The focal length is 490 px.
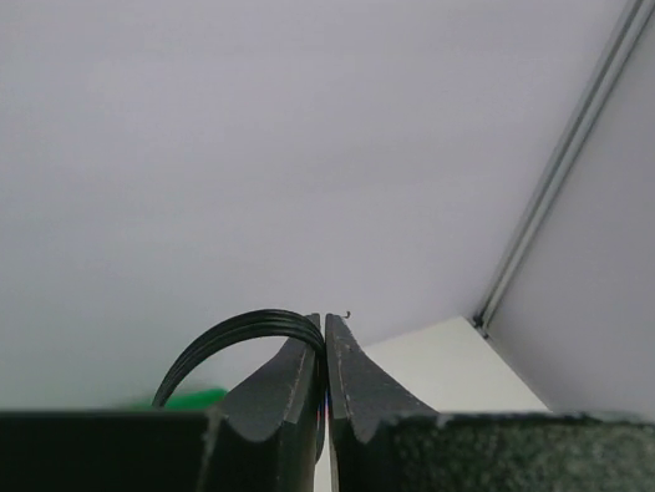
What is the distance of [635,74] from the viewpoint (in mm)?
694

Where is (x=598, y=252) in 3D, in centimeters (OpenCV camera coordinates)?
(43.7, 1.1, 78.4)

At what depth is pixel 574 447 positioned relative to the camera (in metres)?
0.032

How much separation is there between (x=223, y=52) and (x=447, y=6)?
0.809 ft

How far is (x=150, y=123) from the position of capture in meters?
0.448

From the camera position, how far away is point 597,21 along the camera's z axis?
2.120ft

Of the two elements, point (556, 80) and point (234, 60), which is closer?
point (234, 60)

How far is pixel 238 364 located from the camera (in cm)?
73.7

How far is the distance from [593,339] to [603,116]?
0.361m

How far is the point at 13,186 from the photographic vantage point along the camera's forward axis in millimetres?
424

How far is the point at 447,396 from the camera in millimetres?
821

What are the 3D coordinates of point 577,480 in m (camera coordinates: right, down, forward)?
(0.016, 0.015, 0.031)

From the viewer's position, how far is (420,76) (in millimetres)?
562

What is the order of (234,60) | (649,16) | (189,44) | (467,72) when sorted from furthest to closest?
(649,16), (467,72), (234,60), (189,44)

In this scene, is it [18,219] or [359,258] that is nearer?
[18,219]

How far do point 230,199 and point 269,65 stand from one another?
0.151 meters

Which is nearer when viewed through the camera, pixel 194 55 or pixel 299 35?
pixel 194 55

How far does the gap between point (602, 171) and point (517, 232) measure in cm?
17.6

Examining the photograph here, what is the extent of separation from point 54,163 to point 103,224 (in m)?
0.080

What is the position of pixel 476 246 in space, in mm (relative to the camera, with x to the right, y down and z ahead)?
(258, 1, 849)

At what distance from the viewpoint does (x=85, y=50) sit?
1.269 feet

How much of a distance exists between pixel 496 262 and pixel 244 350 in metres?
0.498

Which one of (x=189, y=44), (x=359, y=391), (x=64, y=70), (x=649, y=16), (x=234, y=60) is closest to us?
(x=359, y=391)
